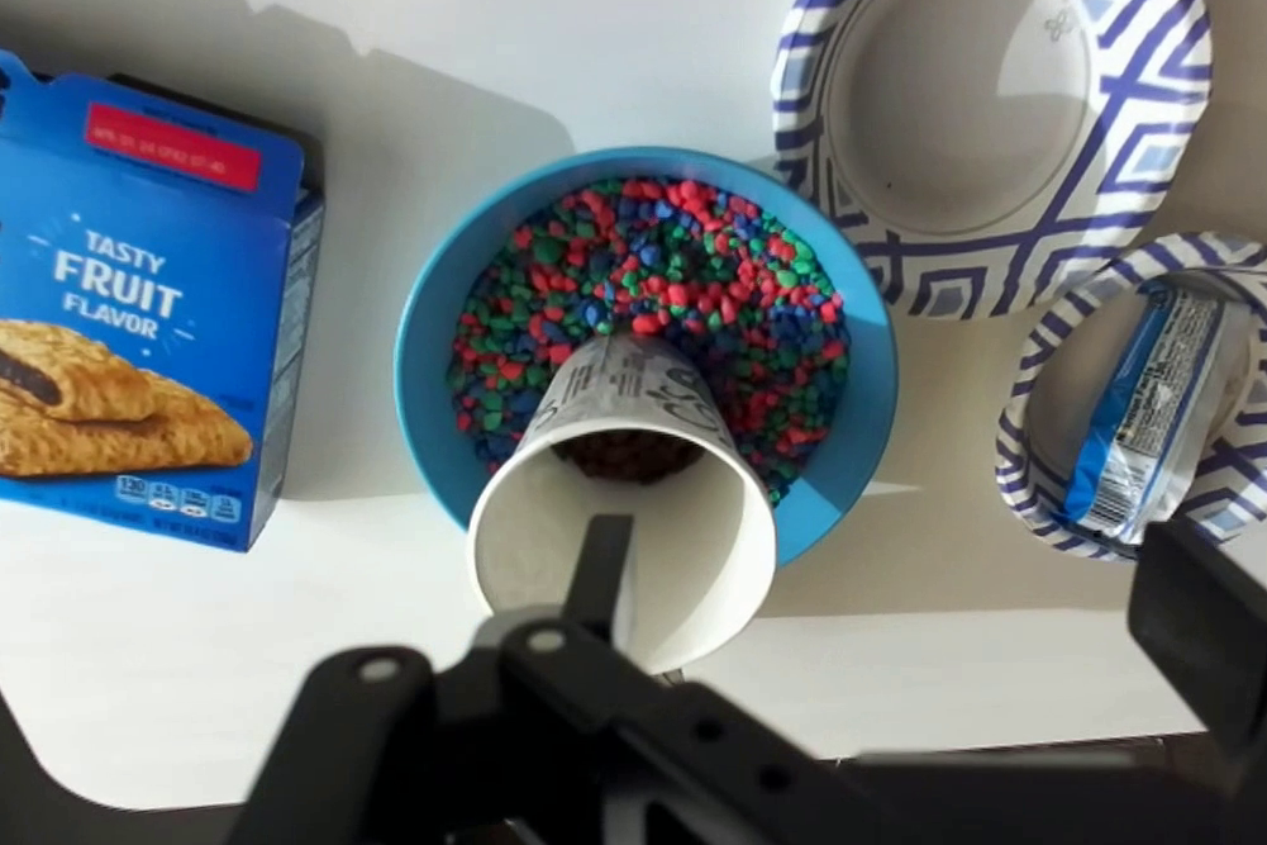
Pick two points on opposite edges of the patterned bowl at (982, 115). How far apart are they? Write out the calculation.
Real span ≈ 14.2 cm
Opposite edges: (777, 156), (1181, 156)
Span in the image = 1181 - 777 = 404 px
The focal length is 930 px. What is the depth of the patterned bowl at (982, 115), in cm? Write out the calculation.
Distance = focal length * real span / span in the image = 930 * 14.2 / 404 = 32.7 cm
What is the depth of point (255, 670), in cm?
45.9
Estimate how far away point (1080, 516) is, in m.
0.40
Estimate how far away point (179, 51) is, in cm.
32.1
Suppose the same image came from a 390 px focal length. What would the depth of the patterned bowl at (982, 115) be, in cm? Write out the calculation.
Distance = focal length * real span / span in the image = 390 * 14.2 / 404 = 13.7 cm
